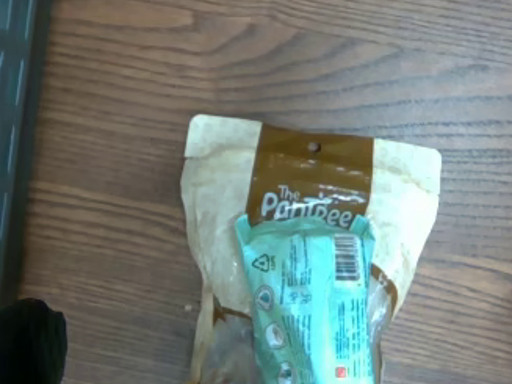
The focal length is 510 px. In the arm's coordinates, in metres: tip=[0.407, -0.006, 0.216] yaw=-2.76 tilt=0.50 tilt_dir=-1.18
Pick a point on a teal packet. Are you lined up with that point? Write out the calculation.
Teal packet: pixel (306, 256)
Spot straight below the gripper: (302, 226)
Offset right in the picture ≈ 0.002 m
Offset up in the picture ≈ -0.015 m
Picture right, in the arm's axes = (cos(yaw), sin(yaw)) = (cos(-2.76), sin(-2.76)) = (-0.928, -0.372)
Picture up, in the arm's axes = (-sin(yaw), cos(yaw)) = (0.372, -0.928)
Move = offset right × picture right + offset up × picture up = 0.002 × (-0.928, -0.372) + (-0.015) × (0.372, -0.928) = (-0.007, 0.013) m
Target = tip + move = (0.407, -0.006) + (-0.007, 0.013) = (0.400, 0.007) m
Length of the move = √((-0.007)² + 0.013²) = 0.015 m
Lined up (within 0.02 m)? 0.015 < 0.02, so yes
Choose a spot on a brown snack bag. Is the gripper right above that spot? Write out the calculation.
Brown snack bag: pixel (271, 173)
Spot straight below the gripper: (302, 226)
Offset right in the picture ≈ -0.018 m
Offset up in the picture ≈ 0.028 m
Picture right, in the arm's axes = (cos(yaw), sin(yaw)) = (cos(-2.76), sin(-2.76)) = (-0.928, -0.372)
Picture up, in the arm's axes = (-sin(yaw), cos(yaw)) = (0.372, -0.928)
Move = offset right × picture right + offset up × picture up = -0.018 × (-0.928, -0.372) + 0.028 × (0.372, -0.928) = (0.027, -0.019) m
Target = tip + move = (0.407, -0.006) + (0.027, -0.019) = (0.434, -0.025) m
Length of the move = √(0.027² + (-0.019)²) = 0.033 m
Lined up (within 0.02 m)? 0.033 ≥ 0.02, so no
